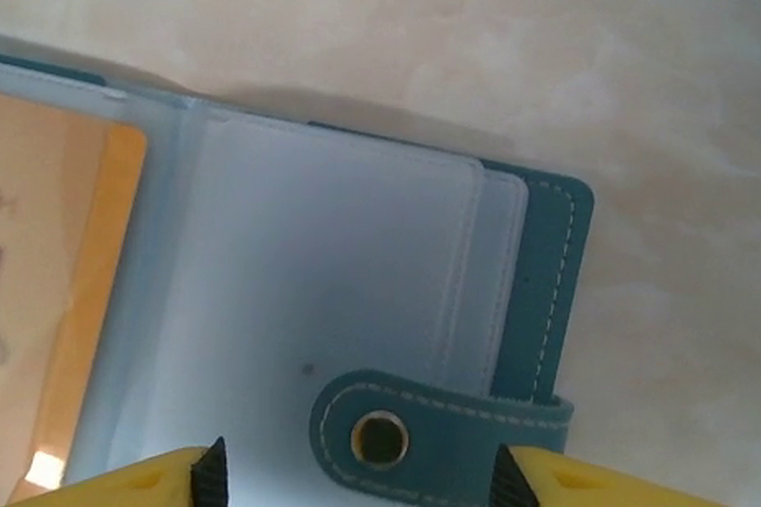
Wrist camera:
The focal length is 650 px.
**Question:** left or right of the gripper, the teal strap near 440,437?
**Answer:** right

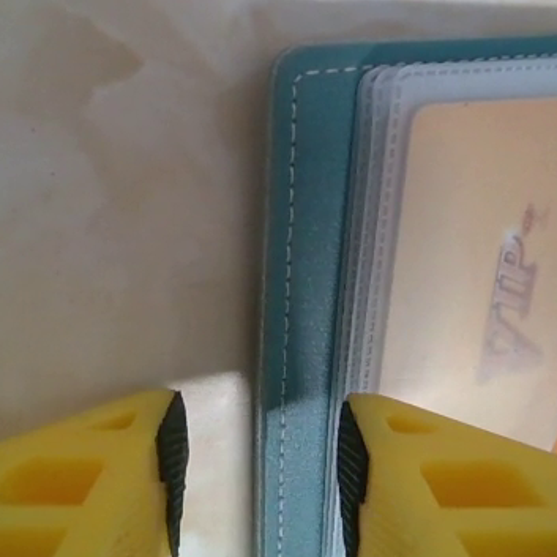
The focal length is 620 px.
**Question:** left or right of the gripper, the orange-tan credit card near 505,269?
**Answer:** right

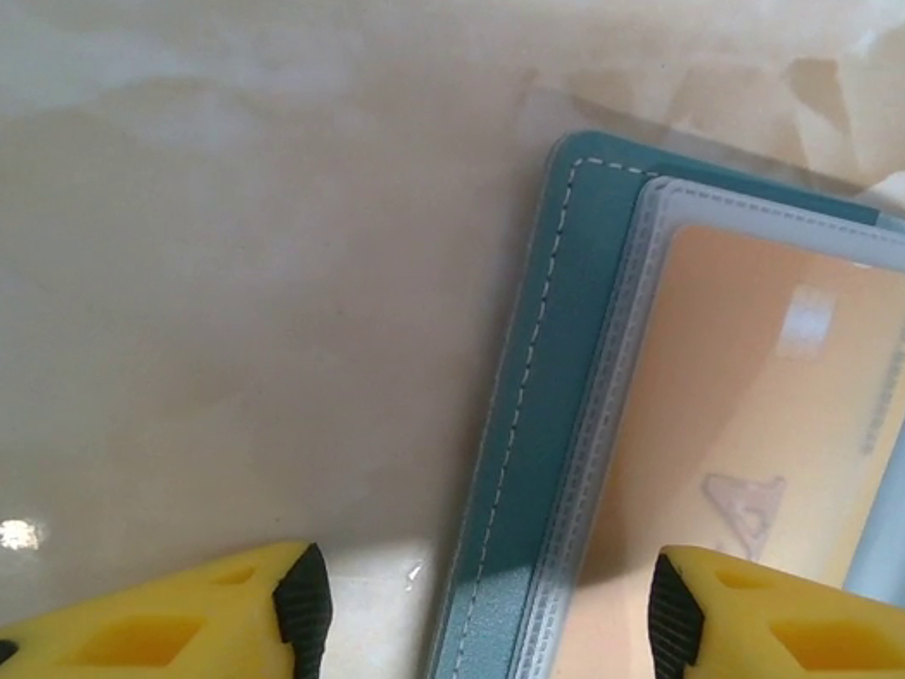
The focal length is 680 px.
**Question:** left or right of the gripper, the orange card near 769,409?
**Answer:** right

